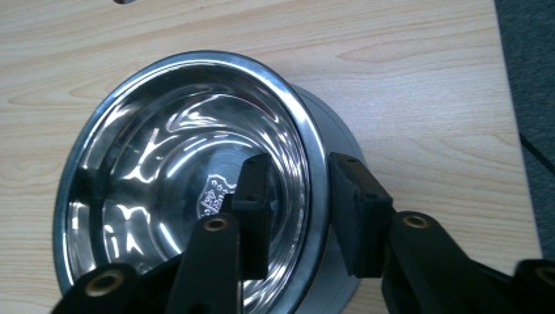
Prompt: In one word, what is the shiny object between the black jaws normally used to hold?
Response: Food

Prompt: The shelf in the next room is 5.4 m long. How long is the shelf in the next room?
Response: The shelf in the next room is 5.4 m long.

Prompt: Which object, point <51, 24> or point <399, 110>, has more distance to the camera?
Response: point <51, 24>

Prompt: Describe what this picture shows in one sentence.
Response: A black gripper has its jaws on either side of the rim of a shiny metal bowl on a light wood-grain table.

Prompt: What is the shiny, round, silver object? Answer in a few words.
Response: A metal bowl.

